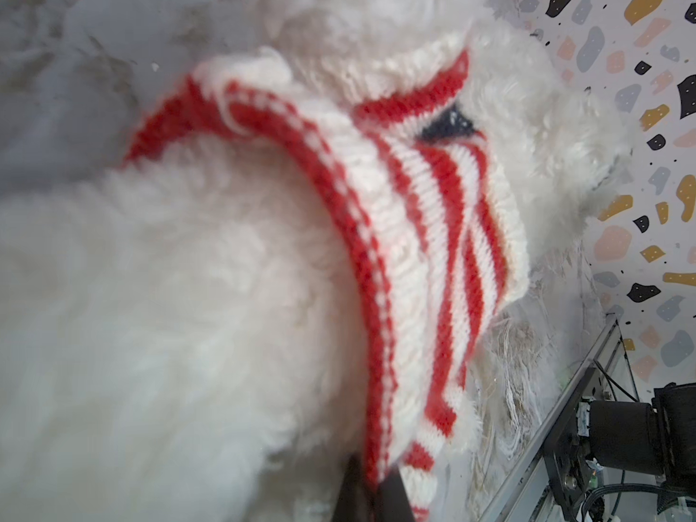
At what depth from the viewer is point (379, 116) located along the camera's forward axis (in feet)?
0.24

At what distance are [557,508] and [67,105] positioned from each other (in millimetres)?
416

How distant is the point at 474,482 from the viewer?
0.21m

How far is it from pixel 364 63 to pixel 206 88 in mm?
31

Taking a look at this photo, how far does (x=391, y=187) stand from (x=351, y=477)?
6.3 centimetres

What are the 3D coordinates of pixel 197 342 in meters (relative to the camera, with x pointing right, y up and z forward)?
(-0.024, -0.013, 0.054)

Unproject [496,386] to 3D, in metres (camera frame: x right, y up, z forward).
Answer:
(0.121, -0.096, 0.249)

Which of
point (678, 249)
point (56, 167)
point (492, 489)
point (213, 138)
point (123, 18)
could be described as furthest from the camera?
point (678, 249)

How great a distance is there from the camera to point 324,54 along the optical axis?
0.07 m

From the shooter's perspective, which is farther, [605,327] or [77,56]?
[605,327]

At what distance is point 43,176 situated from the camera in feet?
0.36

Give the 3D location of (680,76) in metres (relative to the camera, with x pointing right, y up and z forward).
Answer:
(0.509, 0.264, 0.474)

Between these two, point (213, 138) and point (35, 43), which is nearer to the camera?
point (213, 138)

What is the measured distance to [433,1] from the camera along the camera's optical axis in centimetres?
7.1

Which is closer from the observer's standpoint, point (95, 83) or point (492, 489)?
point (95, 83)

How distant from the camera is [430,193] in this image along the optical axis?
0.07m

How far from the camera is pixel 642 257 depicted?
0.52 metres

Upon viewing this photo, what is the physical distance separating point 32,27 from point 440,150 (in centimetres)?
14.0

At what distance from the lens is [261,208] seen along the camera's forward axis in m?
0.06

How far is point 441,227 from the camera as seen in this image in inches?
2.96

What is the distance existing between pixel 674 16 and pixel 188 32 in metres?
0.69

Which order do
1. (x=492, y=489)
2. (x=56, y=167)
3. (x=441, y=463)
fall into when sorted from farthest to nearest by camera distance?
1. (x=492, y=489)
2. (x=441, y=463)
3. (x=56, y=167)

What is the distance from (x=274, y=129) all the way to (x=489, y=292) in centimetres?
8.0
